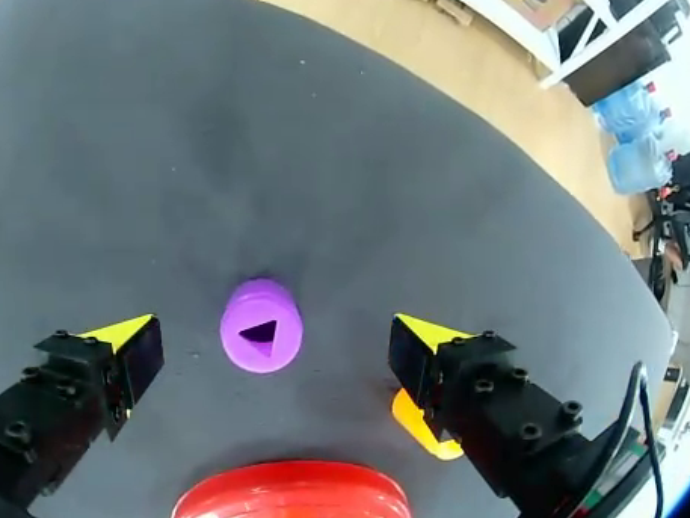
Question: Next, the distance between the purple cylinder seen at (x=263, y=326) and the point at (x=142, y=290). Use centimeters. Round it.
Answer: Roughly 8 cm.

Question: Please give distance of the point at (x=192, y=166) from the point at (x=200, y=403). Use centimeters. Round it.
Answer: Close to 13 cm.

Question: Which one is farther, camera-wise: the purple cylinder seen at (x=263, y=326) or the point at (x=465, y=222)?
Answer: The point at (x=465, y=222) is further.

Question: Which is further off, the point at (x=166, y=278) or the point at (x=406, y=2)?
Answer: The point at (x=406, y=2) is the more distant one.

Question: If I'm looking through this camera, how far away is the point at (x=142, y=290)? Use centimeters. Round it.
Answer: 15 cm or so.

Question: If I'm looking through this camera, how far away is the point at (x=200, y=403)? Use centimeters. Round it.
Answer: Somewhere near 15 cm.

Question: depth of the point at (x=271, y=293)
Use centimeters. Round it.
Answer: It's roughly 13 cm from the lens.

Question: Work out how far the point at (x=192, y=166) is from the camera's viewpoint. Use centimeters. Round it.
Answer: Looks like 15 cm.

